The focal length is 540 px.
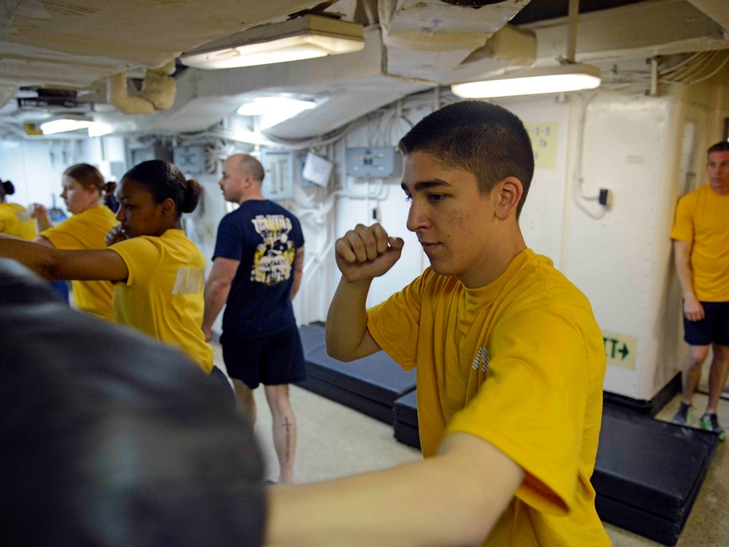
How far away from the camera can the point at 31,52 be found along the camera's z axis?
1.69 meters

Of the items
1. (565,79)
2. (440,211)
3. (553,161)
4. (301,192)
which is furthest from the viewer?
(301,192)

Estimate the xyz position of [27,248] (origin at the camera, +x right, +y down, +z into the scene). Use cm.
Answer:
(-90, -7, 141)

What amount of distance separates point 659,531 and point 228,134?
4620 mm

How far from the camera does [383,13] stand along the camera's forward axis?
221 cm

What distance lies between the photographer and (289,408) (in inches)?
126

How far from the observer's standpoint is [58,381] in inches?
13.2

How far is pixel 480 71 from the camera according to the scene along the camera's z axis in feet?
11.2

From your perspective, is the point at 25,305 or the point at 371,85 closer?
the point at 25,305

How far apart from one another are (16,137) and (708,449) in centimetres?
863

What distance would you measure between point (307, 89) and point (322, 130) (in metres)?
1.23

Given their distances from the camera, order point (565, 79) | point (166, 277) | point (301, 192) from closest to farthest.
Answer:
point (166, 277), point (565, 79), point (301, 192)

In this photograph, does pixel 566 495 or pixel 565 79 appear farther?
pixel 565 79

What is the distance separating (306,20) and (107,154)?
590 centimetres

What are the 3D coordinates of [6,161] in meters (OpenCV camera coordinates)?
(-5.08, -1.58, 7.49)

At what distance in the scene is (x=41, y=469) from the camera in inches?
12.3

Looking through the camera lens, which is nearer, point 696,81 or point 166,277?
point 166,277

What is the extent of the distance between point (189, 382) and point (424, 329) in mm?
1127

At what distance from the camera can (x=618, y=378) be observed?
400cm

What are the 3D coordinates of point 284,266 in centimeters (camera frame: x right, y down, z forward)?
(-49, -4, 326)

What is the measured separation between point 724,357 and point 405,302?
10.9ft

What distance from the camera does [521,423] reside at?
744 millimetres

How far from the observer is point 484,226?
1.22 metres
